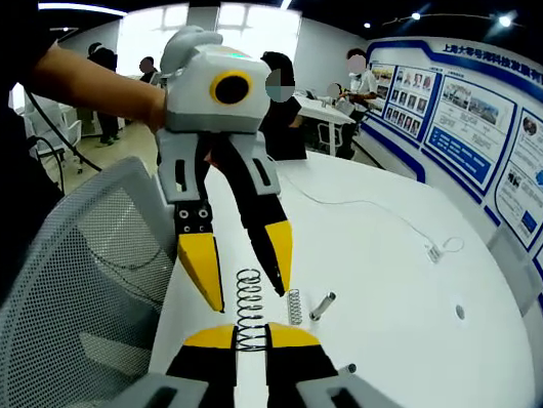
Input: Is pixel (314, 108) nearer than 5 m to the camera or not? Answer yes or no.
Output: Yes.
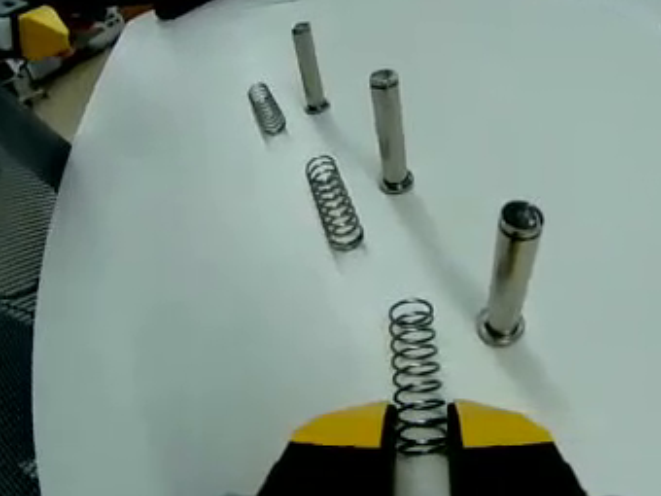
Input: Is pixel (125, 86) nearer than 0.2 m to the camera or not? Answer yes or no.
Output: No.
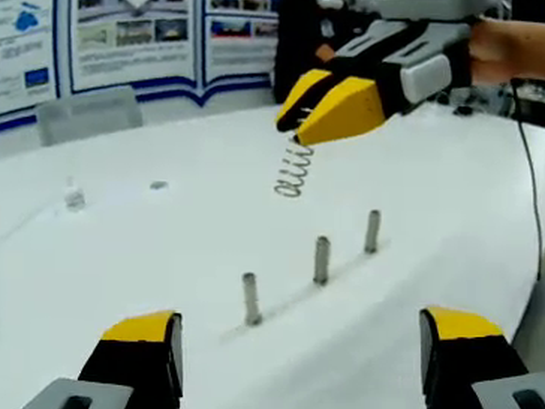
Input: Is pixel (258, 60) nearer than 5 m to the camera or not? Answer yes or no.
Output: Yes.
